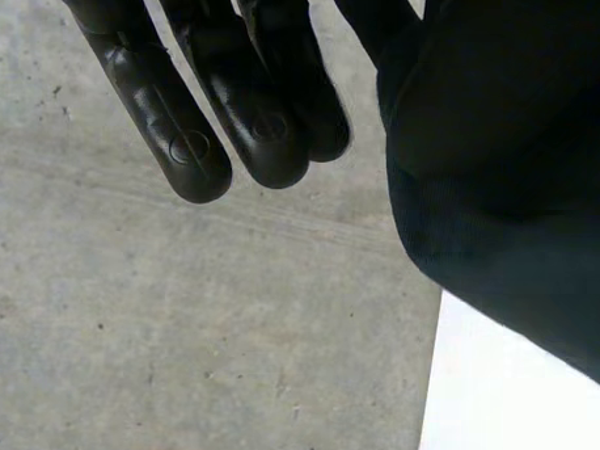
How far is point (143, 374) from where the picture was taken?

49.1 centimeters

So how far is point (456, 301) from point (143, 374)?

29.6 centimeters

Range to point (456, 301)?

47.2 centimeters

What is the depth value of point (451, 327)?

47.5 centimeters

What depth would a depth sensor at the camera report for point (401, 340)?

51.5 centimeters

